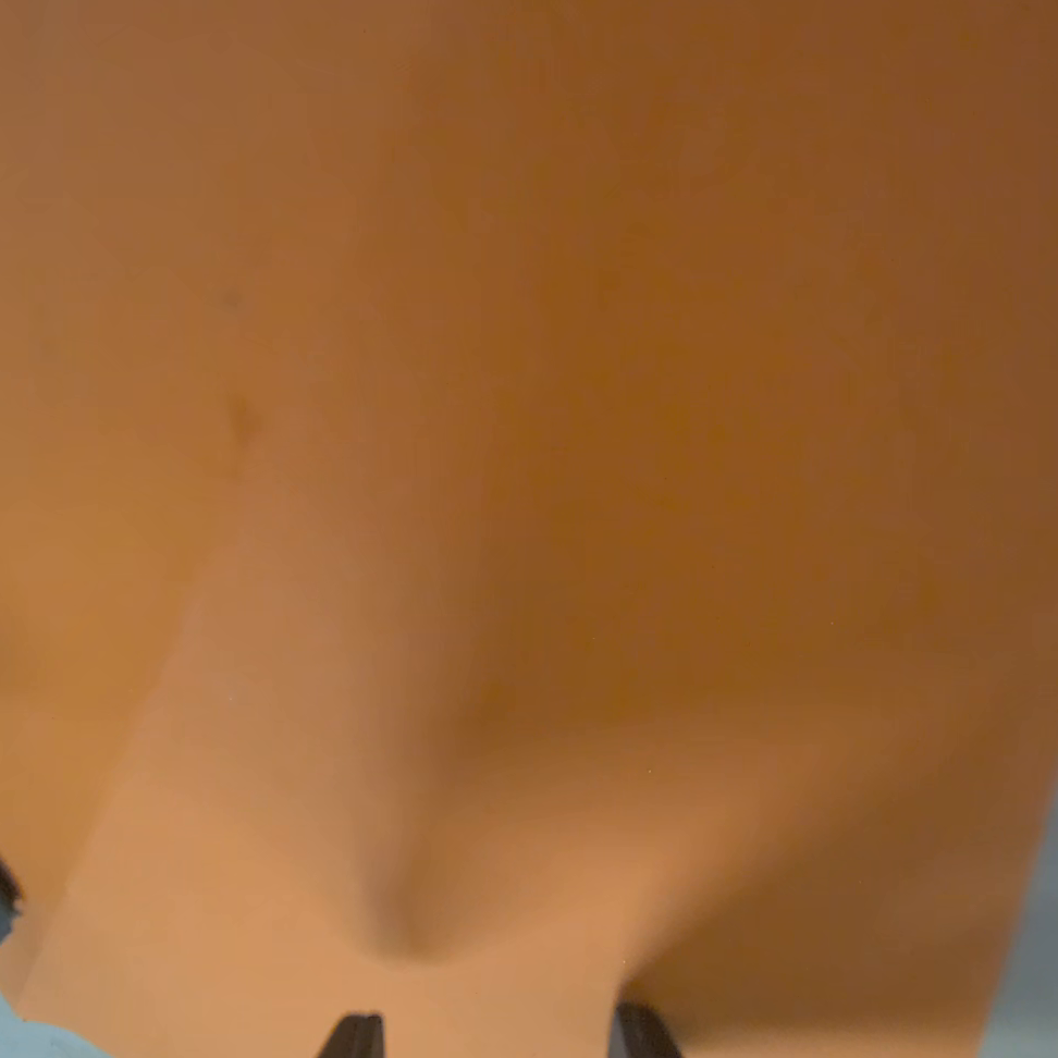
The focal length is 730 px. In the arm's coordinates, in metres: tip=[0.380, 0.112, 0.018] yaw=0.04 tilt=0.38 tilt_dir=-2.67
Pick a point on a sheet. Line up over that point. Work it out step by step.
Sheet: at (491, 317)
Where the gripper would land: (521, 984)
Error right in the image ≈ -0.004 m
Error up in the image ≈ 0.082 m
Image right, in the arm's axes = (cos(yaw), sin(yaw)) = (cos(0.04), sin(0.04)) = (0.999, 0.040)
Image up, in the arm's axes = (-sin(yaw), cos(yaw)) = (-0.040, 0.999)
Move = error right × image right + error up × image up = -0.004 × (0.999, 0.040) + 0.082 × (-0.040, 0.999) = (-0.007, 0.082) m
New position = tip + move = (0.380, 0.112) + (-0.007, 0.082) = (0.373, 0.194) m
Length of the move = √((-0.007)² + 0.082²) = 0.082 m
Already lined up (within 0.02 m)? 0.082 ≥ 0.02, so no
